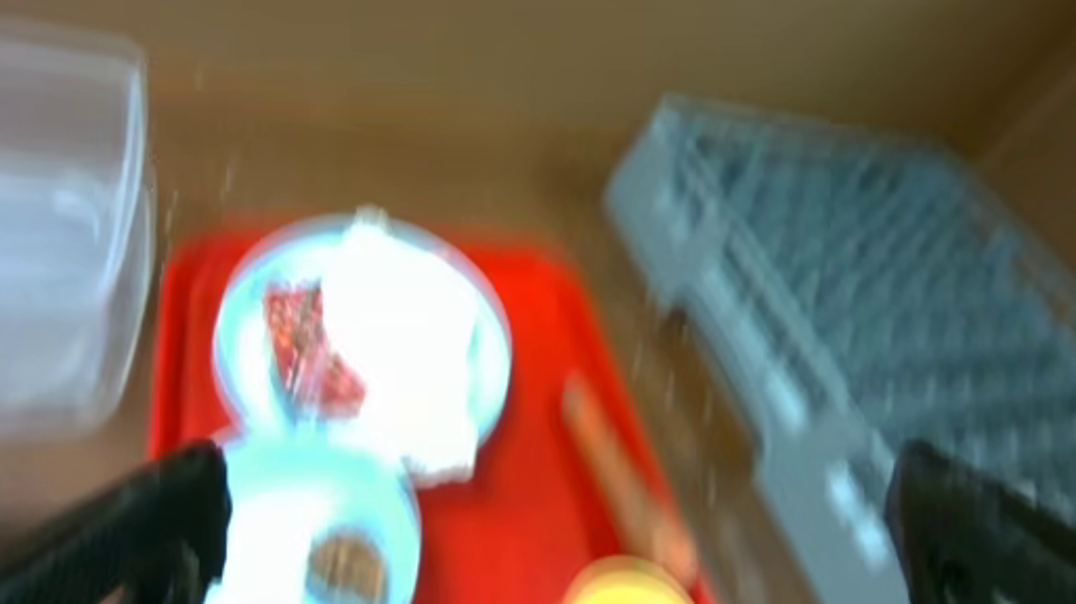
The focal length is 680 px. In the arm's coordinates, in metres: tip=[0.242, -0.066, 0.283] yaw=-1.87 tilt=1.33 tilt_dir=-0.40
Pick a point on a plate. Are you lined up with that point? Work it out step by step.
Plate: pixel (491, 365)
Going straight down, the gripper lands: below the image
Error right in the image ≈ 0.067 m
Error up in the image ≈ 0.246 m
Image right, in the arm's axes = (cos(yaw), sin(yaw)) = (cos(-1.87), sin(-1.87)) = (-0.295, -0.956)
Image up, in the arm's axes = (-sin(yaw), cos(yaw)) = (0.956, -0.295)
Move = error right · image right + error up · image up = 0.067 · (-0.295, -0.956) + 0.246 · (0.956, -0.295) = (0.215, -0.137) m
New position = tip + move = (0.242, -0.066) + (0.215, -0.137) = (0.457, -0.203) m
Distance to move = √(0.215² + (-0.137)²) = 0.255 m
Lined up (within 0.02 m)? 0.255 ≥ 0.02, so no
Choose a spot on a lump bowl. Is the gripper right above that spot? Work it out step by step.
Lump bowl: pixel (321, 527)
Going straight down, the gripper lands: below the image
Error right in the image ≈ -0.016 m
Error up in the image ≈ 0.113 m
Image right, in the arm's axes = (cos(yaw), sin(yaw)) = (cos(-1.87), sin(-1.87)) = (-0.295, -0.956)
Image up, in the arm's axes = (-sin(yaw), cos(yaw)) = (0.956, -0.295)
Move = error right · image right + error up · image up = -0.016 · (-0.295, -0.956) + 0.113 · (0.956, -0.295) = (0.113, -0.018) m
New position = tip + move = (0.242, -0.066) + (0.113, -0.018) = (0.355, -0.084) m
Distance to move = √(0.113² + (-0.018)²) = 0.114 m
Lined up (within 0.02 m)? 0.114 ≥ 0.02, so no
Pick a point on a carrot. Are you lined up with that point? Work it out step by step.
Carrot: pixel (615, 466)
Going straight down, the gripper lands: below the image
Error right in the image ≈ 0.152 m
Error up in the image ≈ 0.183 m
Image right, in the arm's axes = (cos(yaw), sin(yaw)) = (cos(-1.87), sin(-1.87)) = (-0.295, -0.956)
Image up, in the arm's axes = (-sin(yaw), cos(yaw)) = (0.956, -0.295)
Move = error right · image right + error up · image up = 0.152 · (-0.295, -0.956) + 0.183 · (0.956, -0.295) = (0.130, -0.199) m
New position = tip + move = (0.242, -0.066) + (0.130, -0.199) = (0.372, -0.265) m
Distance to move = √(0.130² + (-0.199)²) = 0.238 m
Lined up (within 0.02 m)? 0.238 ≥ 0.02, so no
